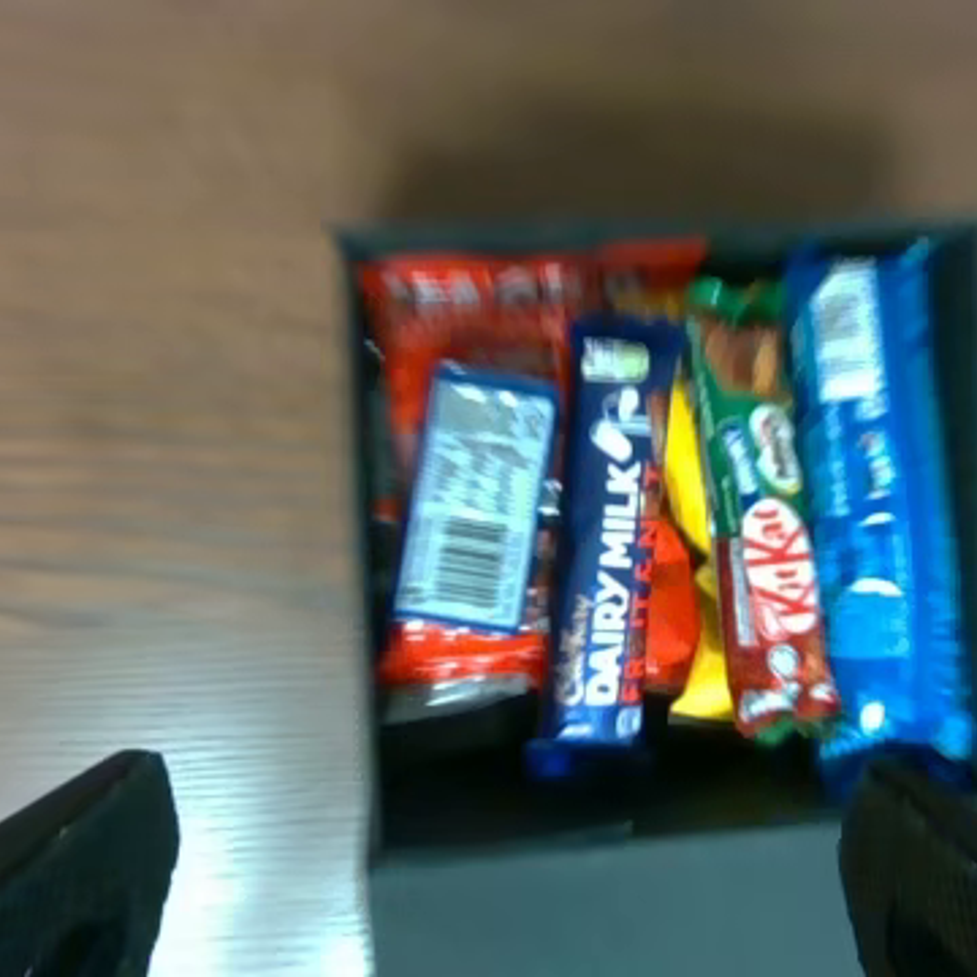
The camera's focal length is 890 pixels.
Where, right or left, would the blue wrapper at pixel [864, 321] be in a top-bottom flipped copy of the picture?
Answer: right
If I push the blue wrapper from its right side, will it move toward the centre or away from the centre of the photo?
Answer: toward the centre
